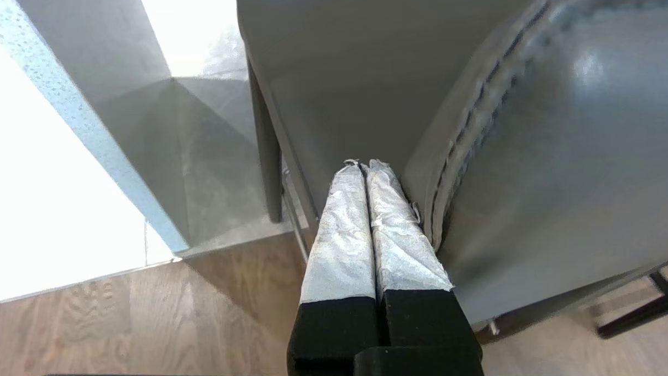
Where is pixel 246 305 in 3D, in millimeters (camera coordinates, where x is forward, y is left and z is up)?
(802, 198, -266)

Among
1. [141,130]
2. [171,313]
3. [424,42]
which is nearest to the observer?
[424,42]

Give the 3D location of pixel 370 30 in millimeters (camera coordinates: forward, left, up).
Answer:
(401, -41, 176)

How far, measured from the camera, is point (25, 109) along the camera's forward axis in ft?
3.371

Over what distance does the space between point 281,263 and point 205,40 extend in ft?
2.825

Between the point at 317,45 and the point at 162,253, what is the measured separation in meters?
0.677

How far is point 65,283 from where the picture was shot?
0.788 metres

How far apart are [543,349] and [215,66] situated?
1.230 metres

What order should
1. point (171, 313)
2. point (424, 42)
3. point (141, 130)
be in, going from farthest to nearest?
point (171, 313)
point (141, 130)
point (424, 42)

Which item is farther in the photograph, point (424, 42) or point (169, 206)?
point (169, 206)

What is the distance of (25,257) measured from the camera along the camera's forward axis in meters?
0.809

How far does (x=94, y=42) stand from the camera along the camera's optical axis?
526 millimetres

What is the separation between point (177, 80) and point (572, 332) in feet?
4.255

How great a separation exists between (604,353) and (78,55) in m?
1.163

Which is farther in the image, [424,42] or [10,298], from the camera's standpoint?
[10,298]

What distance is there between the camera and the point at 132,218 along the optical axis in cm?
88.2

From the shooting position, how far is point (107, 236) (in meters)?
0.852

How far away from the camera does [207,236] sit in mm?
875

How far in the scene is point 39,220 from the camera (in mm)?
856

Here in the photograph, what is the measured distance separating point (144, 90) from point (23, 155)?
0.475 m

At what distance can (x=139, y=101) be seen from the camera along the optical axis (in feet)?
2.319

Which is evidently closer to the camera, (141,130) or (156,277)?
(141,130)

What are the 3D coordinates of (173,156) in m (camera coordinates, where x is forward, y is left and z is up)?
(0.907, 0.408, 0.079)
